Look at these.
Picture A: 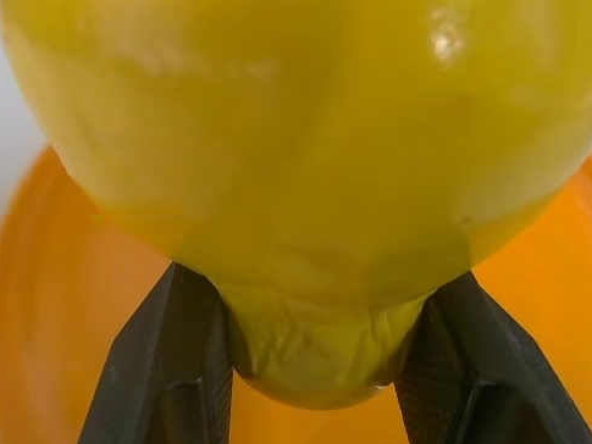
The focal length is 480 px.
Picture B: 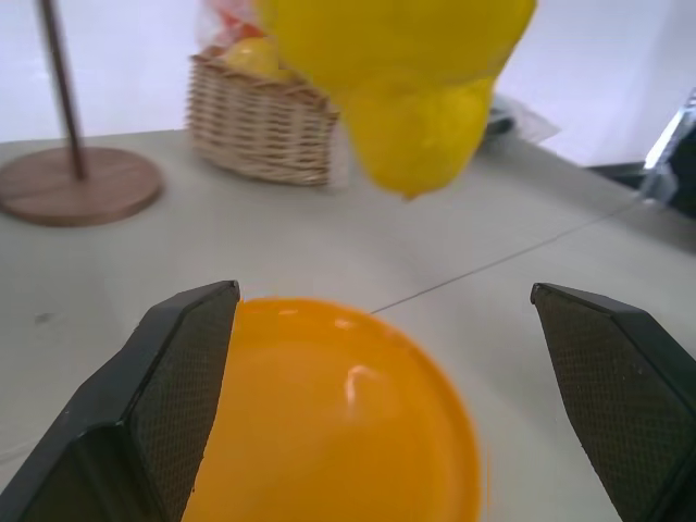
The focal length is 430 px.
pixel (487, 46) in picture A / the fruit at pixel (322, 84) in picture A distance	0.9 inches
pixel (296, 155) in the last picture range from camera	18.1 inches
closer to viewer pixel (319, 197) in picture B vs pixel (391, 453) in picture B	Pixel (391, 453) in picture B
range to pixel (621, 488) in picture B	2.7 inches
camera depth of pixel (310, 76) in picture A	2.5 inches
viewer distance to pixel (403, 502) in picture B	8.3 inches
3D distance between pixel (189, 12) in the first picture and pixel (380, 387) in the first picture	2.5 inches
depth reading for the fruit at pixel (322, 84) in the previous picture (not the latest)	2.5 inches
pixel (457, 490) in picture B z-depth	8.4 inches
